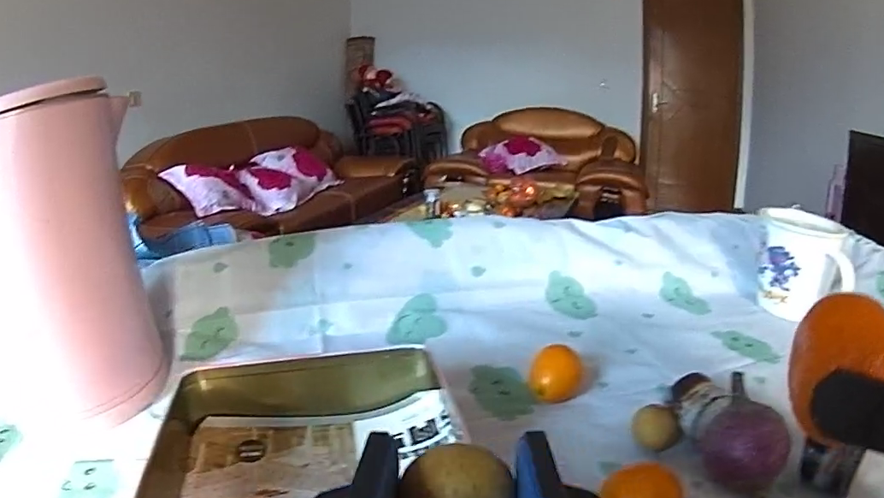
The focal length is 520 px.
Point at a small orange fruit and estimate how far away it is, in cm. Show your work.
Pixel: (555, 373)
Opposite edges: (532, 396), (580, 355)
Size in pixels = √((580 − 532)² + (396 − 355)²) = 63 px
Physical size ≈ 4.0 cm
Depth = focal length × physical size ÷ size in pixels = 520 × 4.0 ÷ 63 = 33.0 cm
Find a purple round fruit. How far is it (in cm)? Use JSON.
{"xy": [745, 446], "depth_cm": 22.7}
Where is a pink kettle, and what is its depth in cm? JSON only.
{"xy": [44, 245], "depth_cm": 24.3}
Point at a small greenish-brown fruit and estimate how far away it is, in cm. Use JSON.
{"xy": [456, 493], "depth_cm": 10.9}
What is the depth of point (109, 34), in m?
2.028
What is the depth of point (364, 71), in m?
4.122
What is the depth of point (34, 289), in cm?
24.5
